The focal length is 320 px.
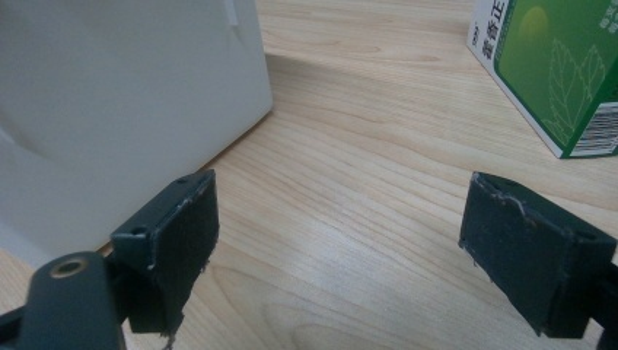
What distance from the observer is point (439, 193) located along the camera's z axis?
15.4cm

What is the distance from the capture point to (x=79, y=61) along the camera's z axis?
11.0 cm

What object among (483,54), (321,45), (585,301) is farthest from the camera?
(321,45)

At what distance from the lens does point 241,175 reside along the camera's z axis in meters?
0.178

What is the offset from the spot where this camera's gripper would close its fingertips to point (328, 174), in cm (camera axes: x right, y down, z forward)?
(0.2, -0.9, 5.9)

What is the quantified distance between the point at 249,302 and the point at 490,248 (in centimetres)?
8.9

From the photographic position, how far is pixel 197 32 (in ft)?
0.473

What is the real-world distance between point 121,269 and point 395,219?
4.47 inches

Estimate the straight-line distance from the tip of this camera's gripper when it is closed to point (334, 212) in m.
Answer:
0.042

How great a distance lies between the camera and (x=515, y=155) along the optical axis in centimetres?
16.6

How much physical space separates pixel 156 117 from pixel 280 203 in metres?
0.071

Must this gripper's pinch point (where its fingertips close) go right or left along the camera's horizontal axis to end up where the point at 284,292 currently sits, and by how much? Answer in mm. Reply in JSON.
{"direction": "left", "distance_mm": 18}

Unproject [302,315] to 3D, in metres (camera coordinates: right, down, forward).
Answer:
(-0.002, 0.053, 0.120)

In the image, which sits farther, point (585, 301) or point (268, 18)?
point (268, 18)

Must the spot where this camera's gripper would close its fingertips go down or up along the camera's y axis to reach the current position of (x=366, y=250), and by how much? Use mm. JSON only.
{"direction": "down", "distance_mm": 24}

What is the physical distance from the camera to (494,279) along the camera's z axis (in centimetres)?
8.2

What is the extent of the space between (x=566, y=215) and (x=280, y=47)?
0.904 feet

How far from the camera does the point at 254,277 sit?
134 mm

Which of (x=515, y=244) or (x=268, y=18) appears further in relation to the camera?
(x=268, y=18)

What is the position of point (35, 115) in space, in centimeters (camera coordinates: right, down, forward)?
(-9.2, -2.0, 10.6)

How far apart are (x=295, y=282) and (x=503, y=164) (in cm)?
12.2

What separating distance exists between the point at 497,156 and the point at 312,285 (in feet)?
0.390

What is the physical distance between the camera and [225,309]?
12.5 cm

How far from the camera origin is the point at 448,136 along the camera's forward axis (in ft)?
0.597

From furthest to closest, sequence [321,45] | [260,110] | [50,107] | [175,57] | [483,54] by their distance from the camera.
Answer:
1. [321,45]
2. [483,54]
3. [260,110]
4. [175,57]
5. [50,107]

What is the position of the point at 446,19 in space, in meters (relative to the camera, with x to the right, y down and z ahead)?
(0.133, -0.149, 0.300)
